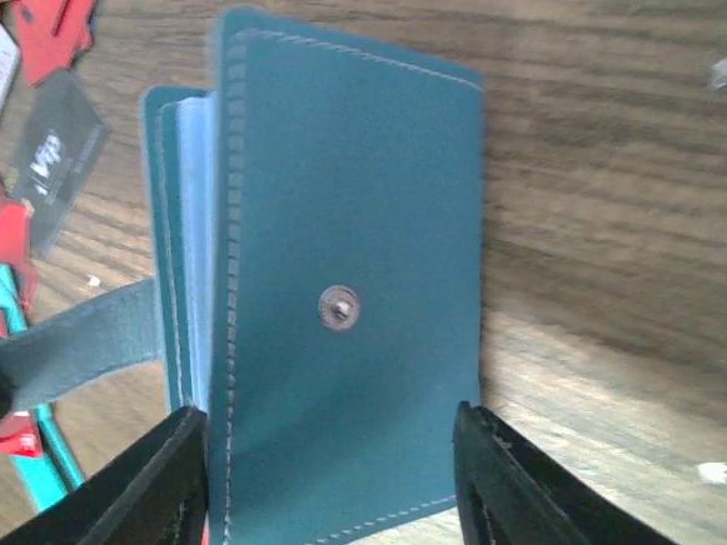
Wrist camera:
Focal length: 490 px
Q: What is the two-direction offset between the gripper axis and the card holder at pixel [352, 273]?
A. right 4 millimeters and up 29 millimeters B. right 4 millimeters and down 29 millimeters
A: A
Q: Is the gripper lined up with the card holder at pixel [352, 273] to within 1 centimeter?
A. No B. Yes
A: A
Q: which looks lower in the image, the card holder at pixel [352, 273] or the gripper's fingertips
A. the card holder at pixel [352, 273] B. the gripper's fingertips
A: B
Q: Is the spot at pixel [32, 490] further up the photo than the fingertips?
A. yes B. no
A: B
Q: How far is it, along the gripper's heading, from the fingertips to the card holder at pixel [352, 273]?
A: 13 millimeters
